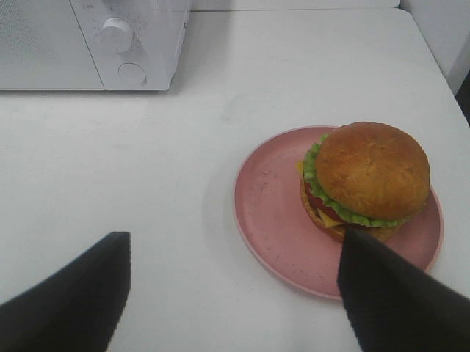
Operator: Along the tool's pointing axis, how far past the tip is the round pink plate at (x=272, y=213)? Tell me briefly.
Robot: It's 25.2 cm.
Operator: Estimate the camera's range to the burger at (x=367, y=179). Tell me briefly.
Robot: Looks like 30.9 cm.
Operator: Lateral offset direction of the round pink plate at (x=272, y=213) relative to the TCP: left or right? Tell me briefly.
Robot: Should be right.
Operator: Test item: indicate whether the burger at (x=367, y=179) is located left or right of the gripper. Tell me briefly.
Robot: Pretty sure it's right.
